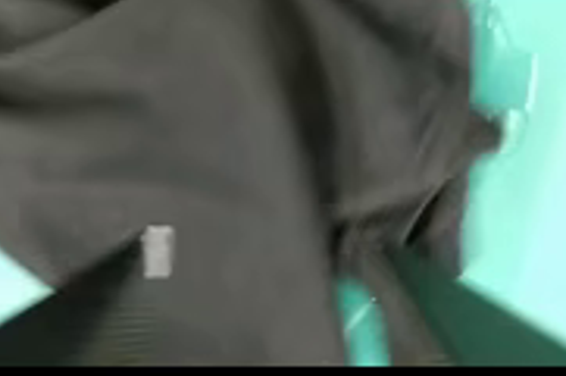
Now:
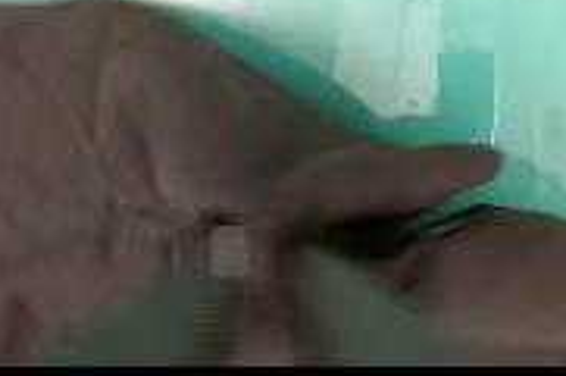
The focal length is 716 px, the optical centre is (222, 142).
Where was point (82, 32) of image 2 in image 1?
out of view
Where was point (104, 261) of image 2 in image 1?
out of view
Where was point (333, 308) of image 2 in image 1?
on the gripper
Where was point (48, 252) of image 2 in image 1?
out of view
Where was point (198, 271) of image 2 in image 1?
on the gripper
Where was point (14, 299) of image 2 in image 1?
out of view
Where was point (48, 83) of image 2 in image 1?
out of view
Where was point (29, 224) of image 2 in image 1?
out of view
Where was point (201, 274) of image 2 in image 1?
on the gripper
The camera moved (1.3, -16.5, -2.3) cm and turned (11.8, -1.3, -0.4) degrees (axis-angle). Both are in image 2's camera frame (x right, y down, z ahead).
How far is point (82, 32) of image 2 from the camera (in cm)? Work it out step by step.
In image 1: out of view, so can't triangulate
Depth by eye: about 28.6 cm
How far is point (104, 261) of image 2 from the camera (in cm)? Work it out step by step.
In image 1: out of view, so can't triangulate
Depth by eye: about 30.8 cm
